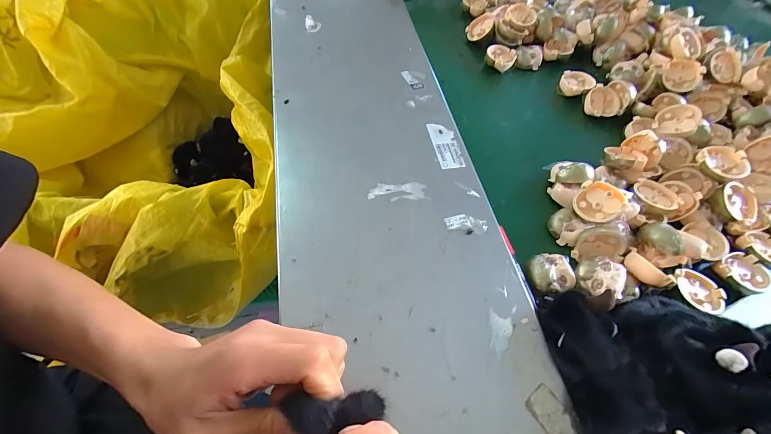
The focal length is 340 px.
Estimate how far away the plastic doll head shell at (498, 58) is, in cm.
56.8
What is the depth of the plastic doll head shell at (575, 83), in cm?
54.3
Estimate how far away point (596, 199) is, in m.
0.38
